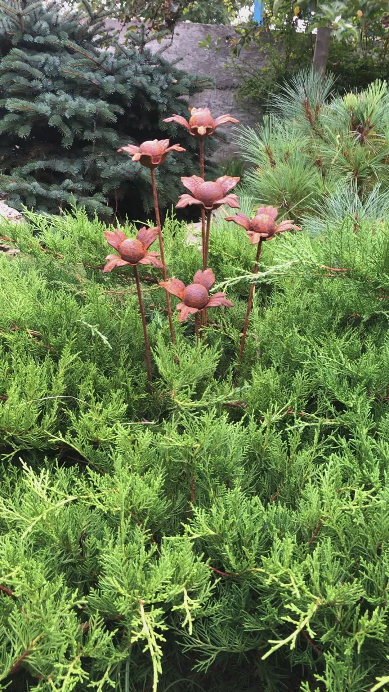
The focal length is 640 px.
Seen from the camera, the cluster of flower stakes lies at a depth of 40.4 inches.
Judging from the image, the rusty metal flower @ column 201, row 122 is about 4.9 inches long.
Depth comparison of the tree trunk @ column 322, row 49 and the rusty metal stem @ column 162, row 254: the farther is the tree trunk.
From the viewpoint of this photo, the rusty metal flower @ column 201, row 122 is 41.6 inches away.
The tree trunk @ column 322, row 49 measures 2.6 inches across.
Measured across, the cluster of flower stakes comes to 12.2 inches.
